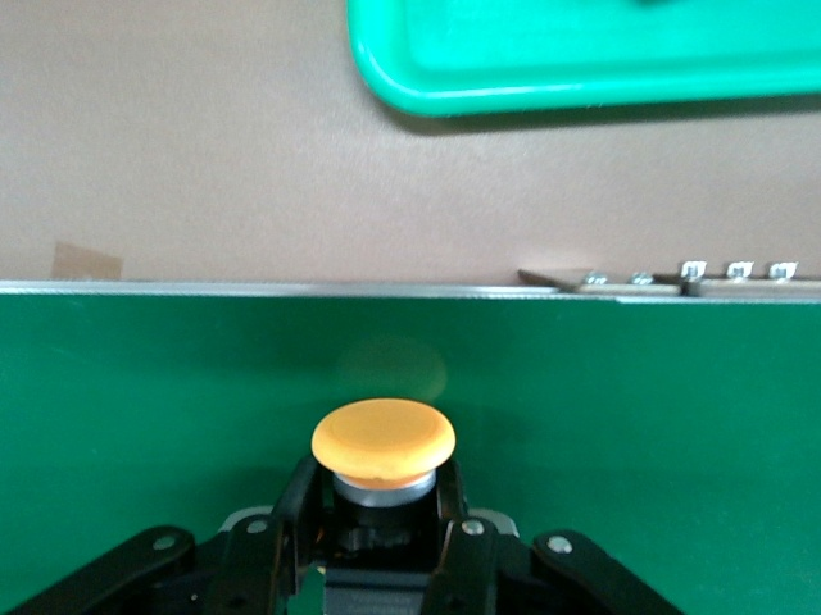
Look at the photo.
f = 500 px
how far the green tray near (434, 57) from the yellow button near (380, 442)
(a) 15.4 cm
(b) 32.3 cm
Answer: (a)
